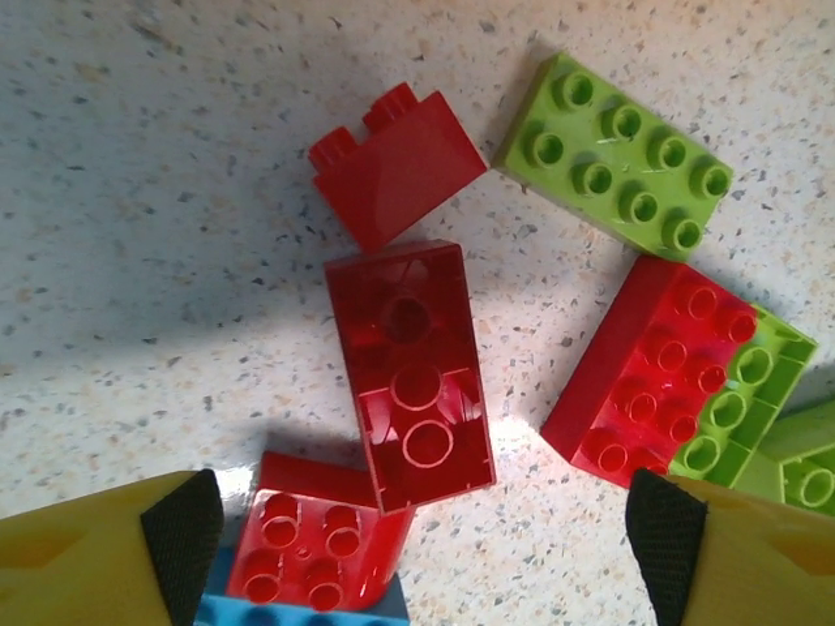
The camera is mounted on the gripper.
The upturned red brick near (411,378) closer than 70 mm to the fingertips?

yes

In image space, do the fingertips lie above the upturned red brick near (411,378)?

no

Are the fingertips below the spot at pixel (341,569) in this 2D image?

no

